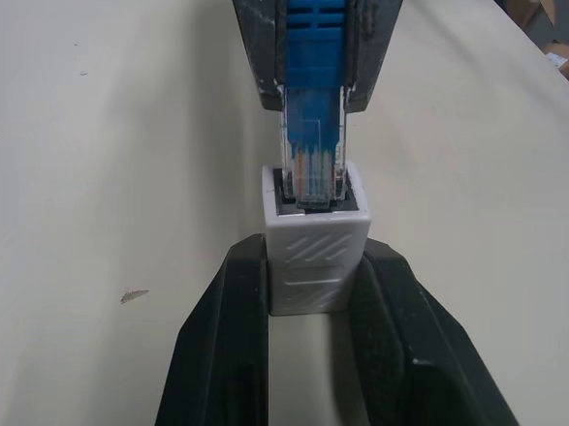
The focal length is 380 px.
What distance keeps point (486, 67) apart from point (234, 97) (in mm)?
112

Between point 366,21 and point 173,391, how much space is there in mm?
67

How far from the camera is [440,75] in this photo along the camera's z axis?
0.162 meters

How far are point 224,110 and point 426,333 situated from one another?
0.107 m

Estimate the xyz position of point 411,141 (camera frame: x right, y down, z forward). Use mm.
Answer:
(43, -24, 131)

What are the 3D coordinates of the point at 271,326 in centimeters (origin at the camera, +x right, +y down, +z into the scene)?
(-0.3, 2.7, 9.2)

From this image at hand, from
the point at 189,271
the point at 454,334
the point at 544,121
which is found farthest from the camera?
the point at 544,121

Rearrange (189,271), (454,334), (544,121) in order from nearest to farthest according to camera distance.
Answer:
(454,334) < (189,271) < (544,121)

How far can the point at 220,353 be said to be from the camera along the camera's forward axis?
6.0 centimetres

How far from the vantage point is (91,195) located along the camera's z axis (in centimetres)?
11.3

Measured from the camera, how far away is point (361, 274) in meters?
0.081

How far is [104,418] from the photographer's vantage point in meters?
0.079

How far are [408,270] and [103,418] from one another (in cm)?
7.0

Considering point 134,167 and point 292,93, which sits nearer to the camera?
point 292,93

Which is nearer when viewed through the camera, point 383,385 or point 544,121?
point 383,385

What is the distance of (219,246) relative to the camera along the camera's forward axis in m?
0.103

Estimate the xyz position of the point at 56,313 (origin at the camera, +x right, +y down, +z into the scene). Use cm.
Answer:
(-5.6, 2.5, 9.2)

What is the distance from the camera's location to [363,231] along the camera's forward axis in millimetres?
74

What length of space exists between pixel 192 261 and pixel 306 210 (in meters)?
0.041

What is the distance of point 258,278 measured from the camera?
0.073m

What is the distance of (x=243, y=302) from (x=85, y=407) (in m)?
0.045

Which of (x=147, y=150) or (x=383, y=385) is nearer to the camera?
(x=383, y=385)

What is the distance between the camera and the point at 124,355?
0.086 meters
